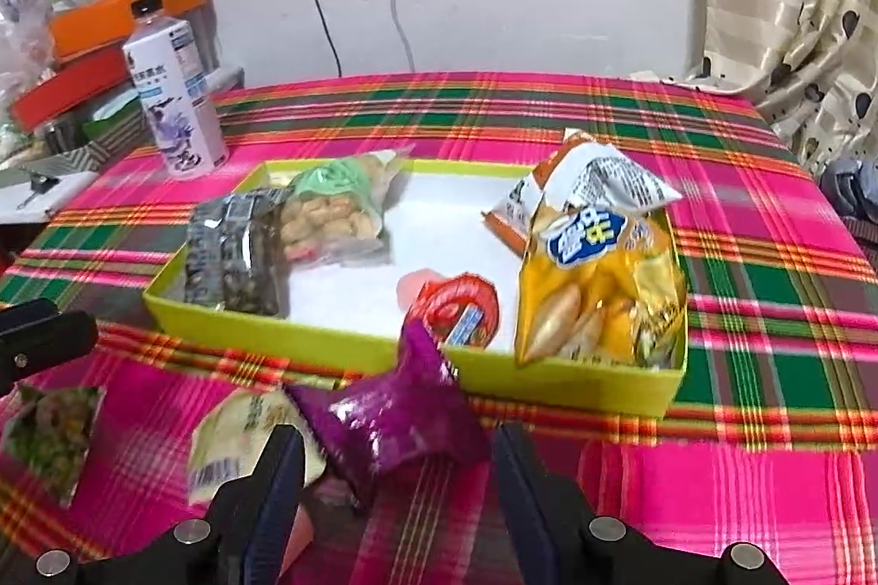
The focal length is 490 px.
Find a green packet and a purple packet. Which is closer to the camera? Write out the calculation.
Green packet: pixel (49, 430), depth ≈ 20.1 cm
Purple packet: pixel (402, 415), depth ≈ 17.5 cm
Depths: 17.5 < 20.1
Answer: purple packet
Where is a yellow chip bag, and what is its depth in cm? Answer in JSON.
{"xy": [600, 276], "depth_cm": 17.6}
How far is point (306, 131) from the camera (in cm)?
47.3
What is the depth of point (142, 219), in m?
0.395
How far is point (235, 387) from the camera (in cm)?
24.0
